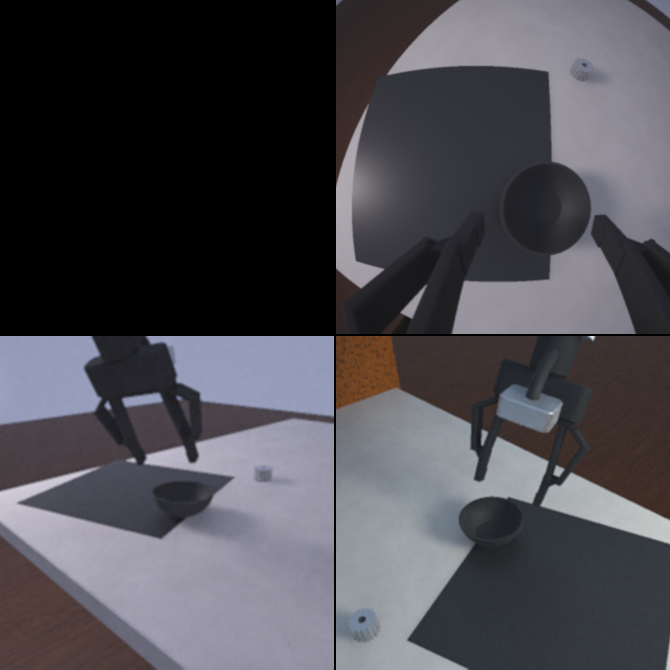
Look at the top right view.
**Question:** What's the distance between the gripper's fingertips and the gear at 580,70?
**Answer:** 21.7 cm

